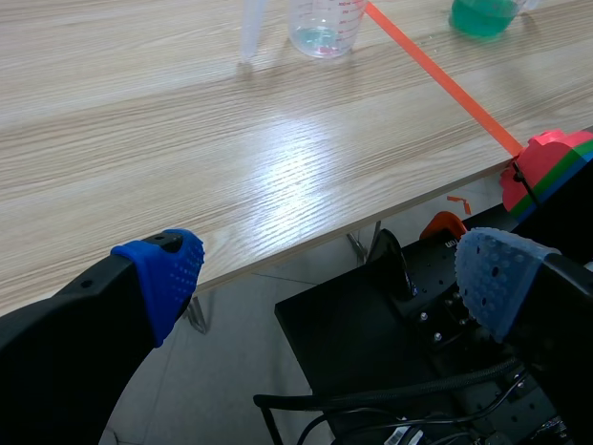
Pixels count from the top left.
**Question:** Now determine: the spot at pixel 582,349 or the spot at pixel 252,157, which is farther from the camera?
**Answer:** the spot at pixel 252,157

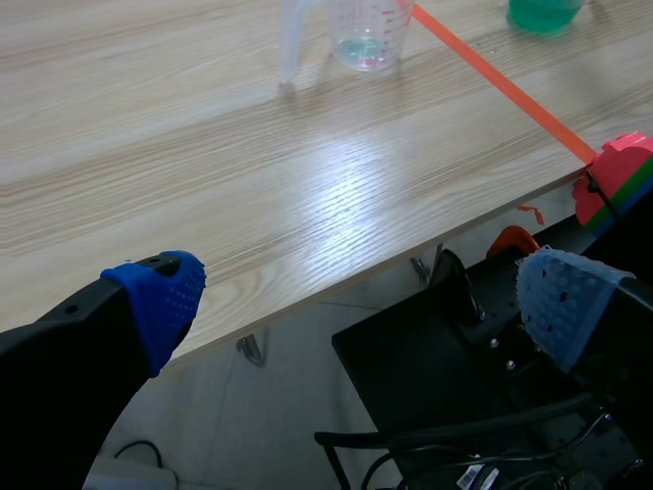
**Question:** Now determine: the spot at pixel 246,315 or the spot at pixel 605,91, which is farther from the camera?
**Answer:** the spot at pixel 605,91

